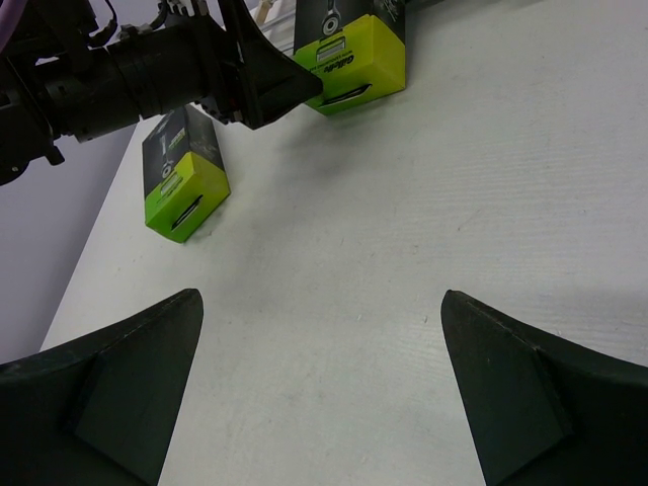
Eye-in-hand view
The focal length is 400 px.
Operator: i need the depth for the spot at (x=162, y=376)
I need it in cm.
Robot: 11.4 centimeters.
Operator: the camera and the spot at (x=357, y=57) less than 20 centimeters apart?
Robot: No.
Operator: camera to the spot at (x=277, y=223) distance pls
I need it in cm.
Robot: 41.1 centimeters.
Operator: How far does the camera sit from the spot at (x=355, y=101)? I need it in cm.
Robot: 38.9 centimeters.
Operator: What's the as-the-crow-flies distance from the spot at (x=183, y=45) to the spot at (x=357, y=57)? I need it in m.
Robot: 0.142 meters.
